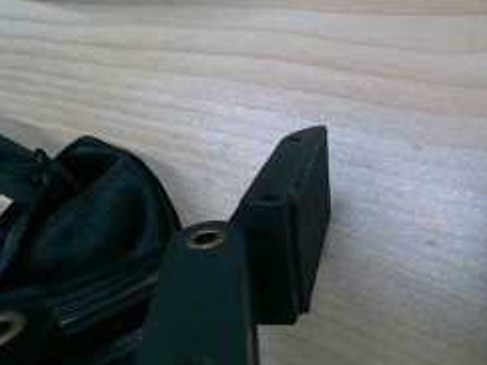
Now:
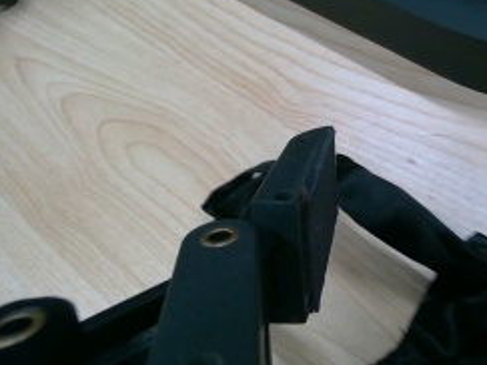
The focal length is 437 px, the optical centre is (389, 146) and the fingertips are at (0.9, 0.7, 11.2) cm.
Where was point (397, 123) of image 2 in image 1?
[7, 39]
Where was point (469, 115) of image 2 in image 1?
[107, 14]
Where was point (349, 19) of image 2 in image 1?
out of view
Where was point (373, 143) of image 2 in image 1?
out of view
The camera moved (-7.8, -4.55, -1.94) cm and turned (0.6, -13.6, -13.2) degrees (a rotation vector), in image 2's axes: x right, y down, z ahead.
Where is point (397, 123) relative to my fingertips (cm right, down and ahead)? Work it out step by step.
Match in image 1: (7, 39)
Lens distortion: small
Without the rotation = (7, 39) rotated by (-0.6, 13.6, 13.2) degrees = (188, -2)
Disparity in x = 188 − 397 = -209 px
Pixels from centre = 188 − 389 = -201 px
Depth = (focal length × move right − pixels from centre × move ahead) ÷ disparity = (437 × (-7.8) − (-201) × (-1.94)) ÷ (-209) = (-3408.6 − 389.94) ÷ (-209) = -3798.54 ÷ (-209) = 18.2 cm
Right of the camera = (x − centre x) × depth ÷ focal length = (397 − 389) × 18.2 ÷ 437 = 0.3 cm
Down from the camera = (y − centre y) × depth ÷ focal length = (123 − 146) × 18.2 ÷ 437 = -1.0 cm
Offset = (right, down, depth) − fingertips = (0.3, -1.0, 18.2) − (0.9, 0.7, 11.2) = (-0.6, -1.7, 7.0) cm
Between the fingers? no
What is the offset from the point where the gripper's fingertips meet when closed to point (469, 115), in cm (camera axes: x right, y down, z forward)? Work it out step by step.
Match in image 1: (107, 14)
Lens distortion: small
Without the rotation = (107, 14) rotated by (-0.6, 13.6, 13.2) degrees = (268, -11)
Disparity in x = 268 − 469 = -201 px
Pixels from centre = 268 − 389 = -121 px
Depth = (focal length × move right − pixels from centre × move ahead) ÷ disparity = (437 × (-7.8) − (-121) × (-1.94)) ÷ (-201) = (-3408.6 − 234.74) ÷ (-201) = -3643.34 ÷ (-201) = 18.1 cm
Right of the camera = (x − centre x) × depth ÷ focal length = (469 − 389) × 18.1 ÷ 437 = 3.3 cm
Down from the camera = (y − centre y) × depth ÷ focal length = (115 − 146) × 18.1 ÷ 437 = -1.3 cm
Offset = (right, down, depth) − fingertips = (3.3, -1.3, 18.1) − (0.9, 0.7, 11.2) = (2.4, -2.0, 6.9) cm
Between the fingers? no
